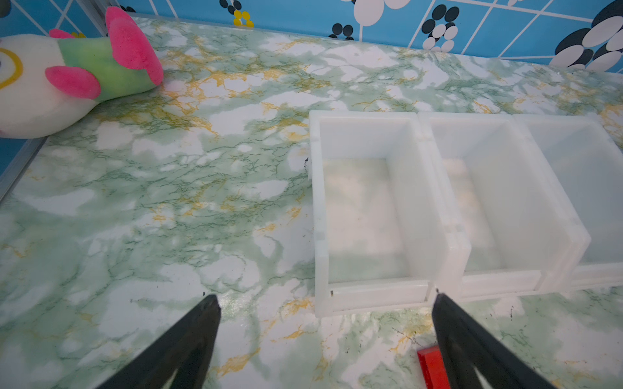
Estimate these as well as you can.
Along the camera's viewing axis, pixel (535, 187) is 22.5 centimetres out.
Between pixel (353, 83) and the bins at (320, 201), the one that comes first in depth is the bins at (320, 201).
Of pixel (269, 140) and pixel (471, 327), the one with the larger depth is pixel (269, 140).
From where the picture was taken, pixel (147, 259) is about 22.6 centimetres away.
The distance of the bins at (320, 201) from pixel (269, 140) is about 15.3 centimetres.
